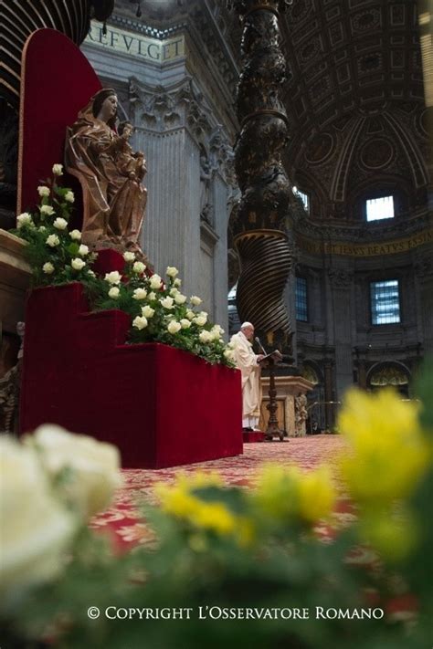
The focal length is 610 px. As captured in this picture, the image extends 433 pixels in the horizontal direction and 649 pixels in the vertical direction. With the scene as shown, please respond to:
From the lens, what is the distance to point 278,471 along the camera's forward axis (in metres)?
0.43

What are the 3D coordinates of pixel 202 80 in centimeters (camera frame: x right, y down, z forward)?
(-31, -529, 1316)

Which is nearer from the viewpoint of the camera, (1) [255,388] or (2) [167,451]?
(2) [167,451]

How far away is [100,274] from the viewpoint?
3.95 m

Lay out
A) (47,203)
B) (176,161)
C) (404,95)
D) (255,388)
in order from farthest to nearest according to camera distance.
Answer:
(404,95), (176,161), (255,388), (47,203)

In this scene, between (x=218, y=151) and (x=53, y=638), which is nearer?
(x=53, y=638)

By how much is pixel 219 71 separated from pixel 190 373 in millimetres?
12062

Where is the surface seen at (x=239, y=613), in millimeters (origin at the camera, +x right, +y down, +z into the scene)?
(14, 176, 368)

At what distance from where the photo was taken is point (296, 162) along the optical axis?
2492 centimetres

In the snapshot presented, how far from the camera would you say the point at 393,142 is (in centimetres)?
2580

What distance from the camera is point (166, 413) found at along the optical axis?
3.26 metres

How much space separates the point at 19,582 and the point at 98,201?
423 centimetres

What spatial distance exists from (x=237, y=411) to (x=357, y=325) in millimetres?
21637

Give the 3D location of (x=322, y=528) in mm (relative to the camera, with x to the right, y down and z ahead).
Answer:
(192, 371, 1104)

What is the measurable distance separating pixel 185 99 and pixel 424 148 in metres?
17.0

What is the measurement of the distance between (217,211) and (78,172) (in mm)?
9818

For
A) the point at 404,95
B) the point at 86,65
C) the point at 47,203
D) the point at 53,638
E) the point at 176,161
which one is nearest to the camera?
the point at 53,638

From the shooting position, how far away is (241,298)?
7715mm

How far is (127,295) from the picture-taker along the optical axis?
3.53m

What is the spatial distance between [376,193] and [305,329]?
7.09 m

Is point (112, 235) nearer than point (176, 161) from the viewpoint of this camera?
Yes

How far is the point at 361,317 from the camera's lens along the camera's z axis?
25500mm

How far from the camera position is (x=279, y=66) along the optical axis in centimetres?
777
